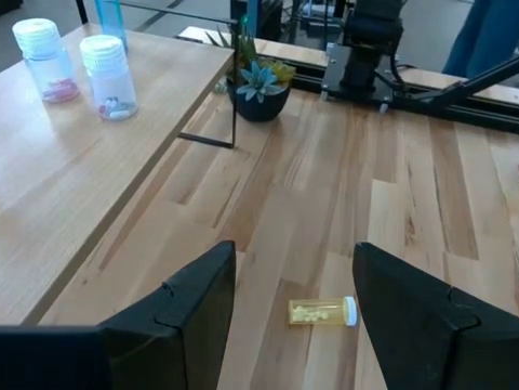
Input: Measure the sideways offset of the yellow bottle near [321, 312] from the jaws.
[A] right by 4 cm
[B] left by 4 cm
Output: A
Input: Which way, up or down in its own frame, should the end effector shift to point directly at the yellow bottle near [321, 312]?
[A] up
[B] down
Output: B
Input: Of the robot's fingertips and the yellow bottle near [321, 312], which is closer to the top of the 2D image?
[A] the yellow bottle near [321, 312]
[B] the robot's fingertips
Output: B
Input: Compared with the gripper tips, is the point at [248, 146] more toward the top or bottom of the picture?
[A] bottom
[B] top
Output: B
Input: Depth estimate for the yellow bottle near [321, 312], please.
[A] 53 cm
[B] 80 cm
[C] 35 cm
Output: C
